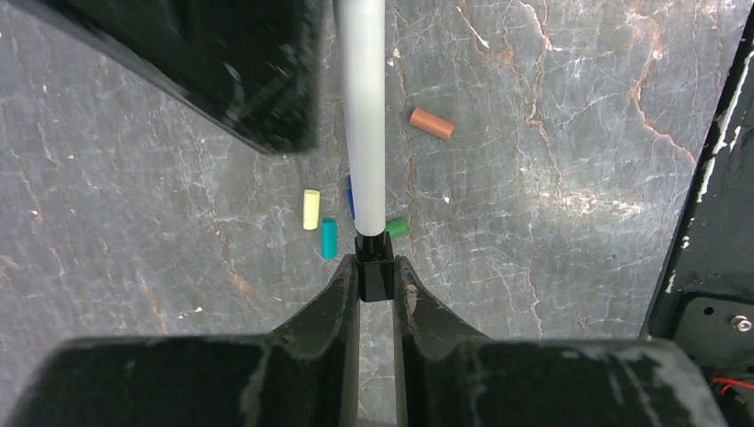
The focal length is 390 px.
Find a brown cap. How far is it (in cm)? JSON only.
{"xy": [430, 123], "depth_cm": 26.8}
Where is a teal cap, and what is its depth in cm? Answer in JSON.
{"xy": [329, 238], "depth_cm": 31.0}
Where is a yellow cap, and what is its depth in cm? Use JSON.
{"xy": [310, 209], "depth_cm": 30.5}
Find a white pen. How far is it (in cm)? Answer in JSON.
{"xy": [364, 116], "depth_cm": 9.1}
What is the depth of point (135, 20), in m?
0.060
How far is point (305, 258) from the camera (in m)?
0.328
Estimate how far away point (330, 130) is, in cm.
29.2
